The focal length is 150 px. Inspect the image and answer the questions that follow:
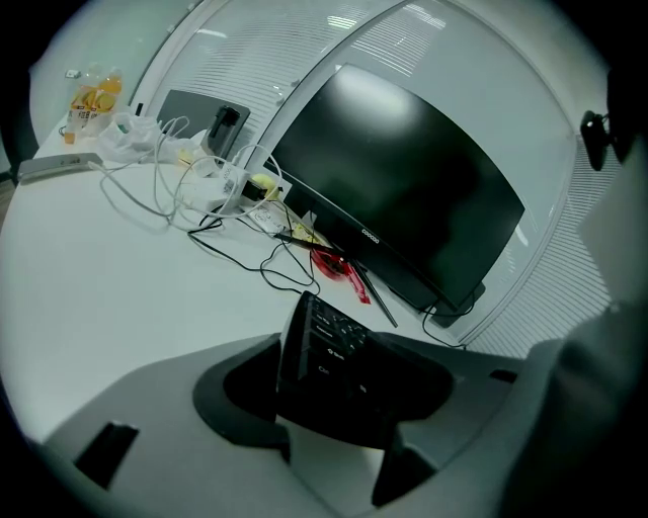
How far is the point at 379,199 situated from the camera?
0.298m

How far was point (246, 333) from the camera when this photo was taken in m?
0.119

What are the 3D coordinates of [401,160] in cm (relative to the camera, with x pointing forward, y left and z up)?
(26.9, -16.4, 20.7)

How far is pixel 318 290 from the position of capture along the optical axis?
244 mm

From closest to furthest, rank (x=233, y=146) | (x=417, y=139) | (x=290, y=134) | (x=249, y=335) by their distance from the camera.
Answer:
(x=249, y=335)
(x=417, y=139)
(x=290, y=134)
(x=233, y=146)

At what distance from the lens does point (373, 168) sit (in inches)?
11.22

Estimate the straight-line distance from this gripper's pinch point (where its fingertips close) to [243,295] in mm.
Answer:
102

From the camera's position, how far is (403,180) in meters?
0.278

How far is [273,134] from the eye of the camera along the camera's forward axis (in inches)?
17.44

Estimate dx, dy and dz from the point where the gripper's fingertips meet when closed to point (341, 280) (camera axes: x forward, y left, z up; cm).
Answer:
(21.9, -3.2, 0.5)

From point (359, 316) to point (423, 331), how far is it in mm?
294

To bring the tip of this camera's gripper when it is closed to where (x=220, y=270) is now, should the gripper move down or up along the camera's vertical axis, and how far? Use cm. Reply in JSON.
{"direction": "up", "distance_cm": 4.0}

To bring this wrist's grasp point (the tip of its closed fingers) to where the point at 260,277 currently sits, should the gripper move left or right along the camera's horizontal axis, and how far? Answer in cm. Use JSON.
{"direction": "left", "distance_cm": 8.8}

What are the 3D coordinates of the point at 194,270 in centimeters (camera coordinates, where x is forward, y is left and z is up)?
(13.1, 13.3, -1.3)

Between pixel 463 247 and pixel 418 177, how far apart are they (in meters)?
0.190

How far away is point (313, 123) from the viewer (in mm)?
282

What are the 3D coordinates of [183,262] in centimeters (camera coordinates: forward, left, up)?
(12.8, 14.7, -0.4)

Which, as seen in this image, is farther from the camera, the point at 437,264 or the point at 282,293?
the point at 437,264

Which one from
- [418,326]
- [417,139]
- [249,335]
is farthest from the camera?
[418,326]

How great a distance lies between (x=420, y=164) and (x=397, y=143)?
0.220 ft

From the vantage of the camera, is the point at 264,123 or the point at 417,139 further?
the point at 264,123

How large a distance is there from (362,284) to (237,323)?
0.274 m

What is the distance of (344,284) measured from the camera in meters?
0.324

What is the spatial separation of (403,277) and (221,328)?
511 millimetres

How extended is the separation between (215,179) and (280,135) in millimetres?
328

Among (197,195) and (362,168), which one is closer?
(197,195)

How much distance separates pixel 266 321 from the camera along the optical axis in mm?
143
